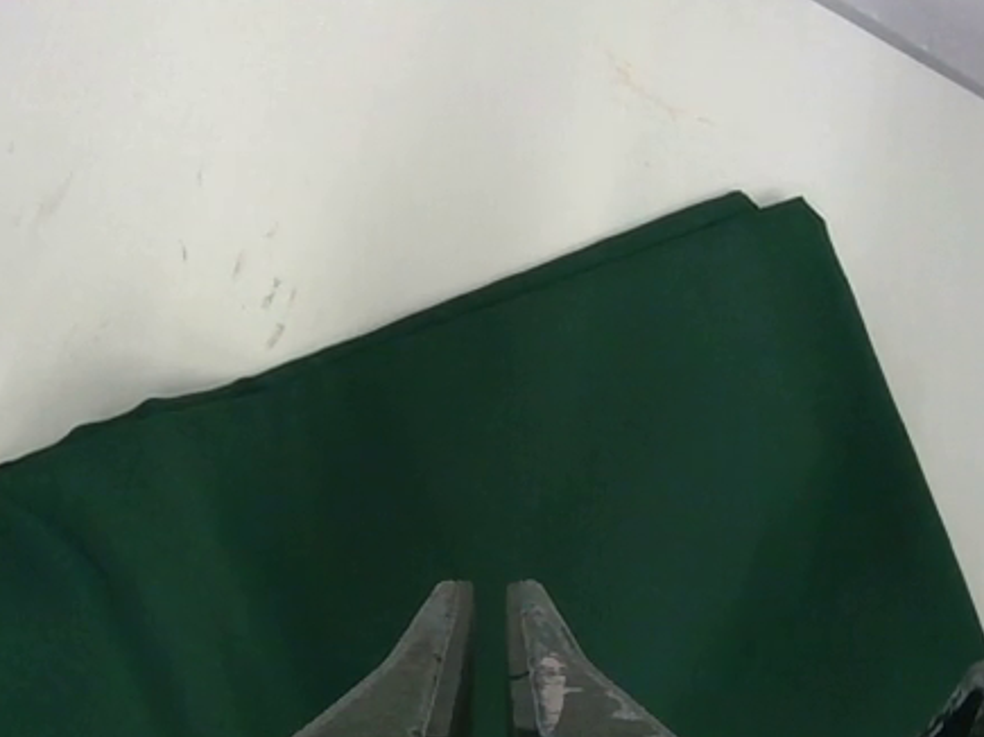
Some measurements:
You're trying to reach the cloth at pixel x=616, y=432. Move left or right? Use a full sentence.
To bring the tool in line with the cloth, nudge it right.
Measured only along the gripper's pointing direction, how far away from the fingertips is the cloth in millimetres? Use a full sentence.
Along the tool axis, the cloth sits beyond the tool tip by 191 millimeters.
